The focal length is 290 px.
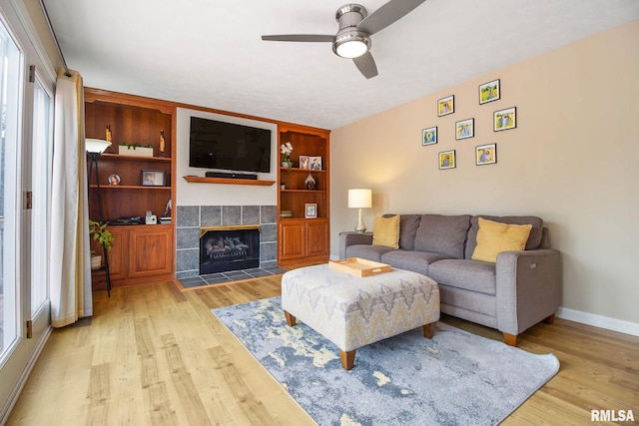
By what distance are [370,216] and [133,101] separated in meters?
3.72

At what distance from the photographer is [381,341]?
219 centimetres

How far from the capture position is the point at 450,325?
2.51 meters

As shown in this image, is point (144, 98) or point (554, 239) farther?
point (144, 98)

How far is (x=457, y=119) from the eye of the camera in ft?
11.4

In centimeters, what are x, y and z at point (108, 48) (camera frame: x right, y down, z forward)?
(-192, -150, 267)

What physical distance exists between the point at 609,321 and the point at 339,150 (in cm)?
411

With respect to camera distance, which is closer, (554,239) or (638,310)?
(638,310)

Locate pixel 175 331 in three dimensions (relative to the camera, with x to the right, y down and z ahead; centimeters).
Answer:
(-117, 96, 238)

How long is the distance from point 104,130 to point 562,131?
521cm

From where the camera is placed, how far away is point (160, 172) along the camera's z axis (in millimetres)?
4102

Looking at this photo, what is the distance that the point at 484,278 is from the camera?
227cm

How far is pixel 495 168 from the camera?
3.15m

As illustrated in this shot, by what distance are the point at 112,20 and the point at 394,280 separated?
2911 mm

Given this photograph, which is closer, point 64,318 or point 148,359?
point 148,359

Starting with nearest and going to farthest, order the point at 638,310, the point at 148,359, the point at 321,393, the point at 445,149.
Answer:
the point at 321,393 → the point at 148,359 → the point at 638,310 → the point at 445,149

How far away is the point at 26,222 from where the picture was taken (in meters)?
1.77

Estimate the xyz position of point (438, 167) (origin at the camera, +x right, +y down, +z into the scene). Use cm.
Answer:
(151, -58, 370)

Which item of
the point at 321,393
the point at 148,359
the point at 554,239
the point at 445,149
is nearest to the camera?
the point at 321,393

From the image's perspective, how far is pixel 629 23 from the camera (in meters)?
2.31

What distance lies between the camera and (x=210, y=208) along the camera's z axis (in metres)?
4.29

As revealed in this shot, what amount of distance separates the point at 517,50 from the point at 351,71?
5.06ft

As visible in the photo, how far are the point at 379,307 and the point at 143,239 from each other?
331 cm
